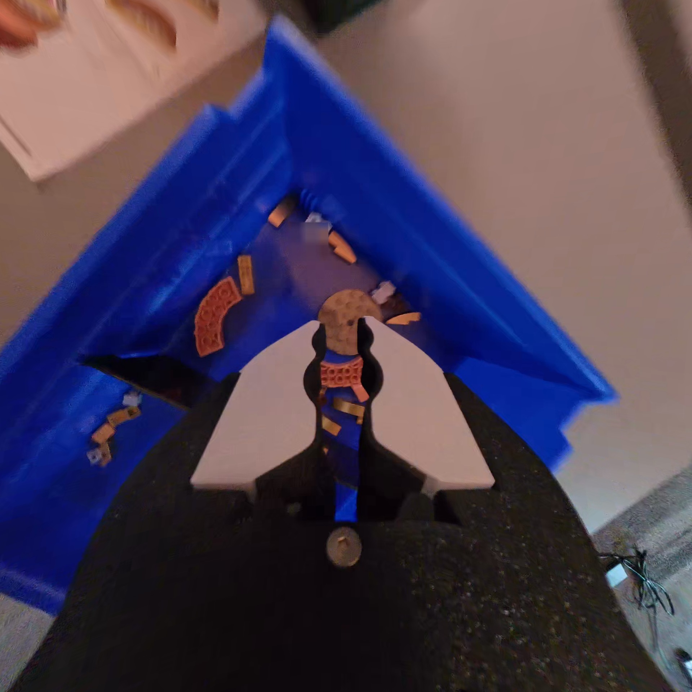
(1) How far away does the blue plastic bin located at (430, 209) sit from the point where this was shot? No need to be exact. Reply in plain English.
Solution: Roughly 117 millimeters.
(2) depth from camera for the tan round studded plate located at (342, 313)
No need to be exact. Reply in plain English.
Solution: It's about 213 millimeters away.
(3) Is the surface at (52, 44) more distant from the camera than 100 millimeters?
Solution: yes
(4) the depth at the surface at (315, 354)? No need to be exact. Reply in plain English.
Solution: The camera is 102 millimeters from the surface at (315, 354).
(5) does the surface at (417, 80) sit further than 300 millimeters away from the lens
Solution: no
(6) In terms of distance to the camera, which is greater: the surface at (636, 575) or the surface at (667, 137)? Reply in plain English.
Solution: Looks like the surface at (636, 575).
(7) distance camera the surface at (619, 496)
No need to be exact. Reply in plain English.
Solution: The surface at (619, 496) sits about 283 millimeters away.
